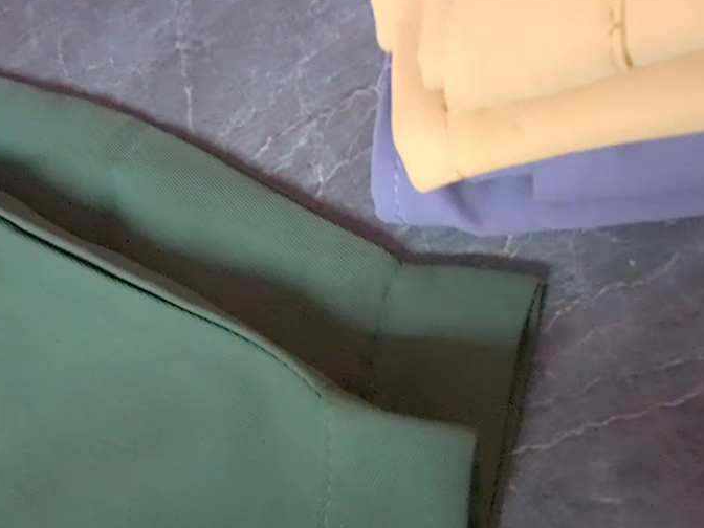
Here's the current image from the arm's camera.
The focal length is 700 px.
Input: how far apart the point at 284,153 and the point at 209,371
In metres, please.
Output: Approx. 0.067 m.
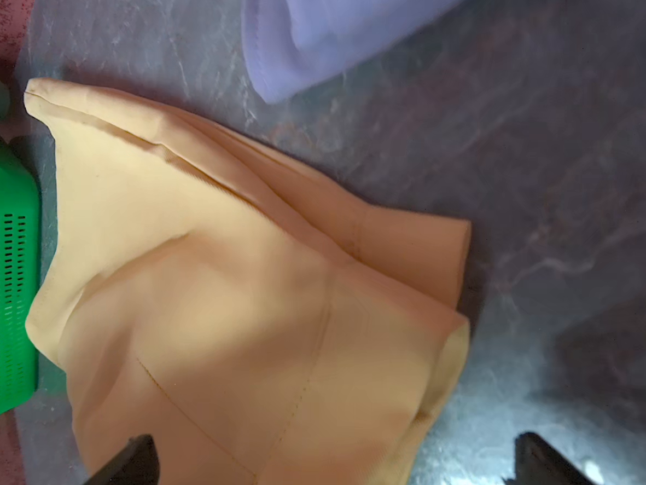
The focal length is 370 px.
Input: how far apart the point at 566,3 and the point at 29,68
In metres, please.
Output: Approx. 0.532 m.
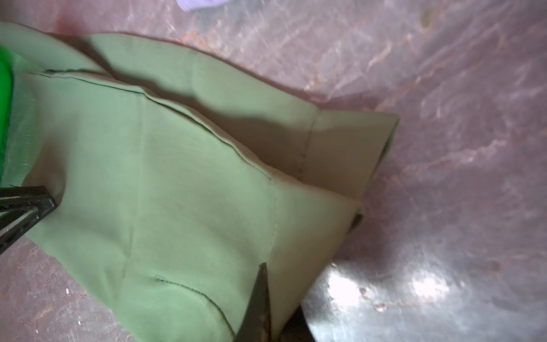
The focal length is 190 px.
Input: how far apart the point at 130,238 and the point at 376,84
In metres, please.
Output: Approx. 0.200 m.
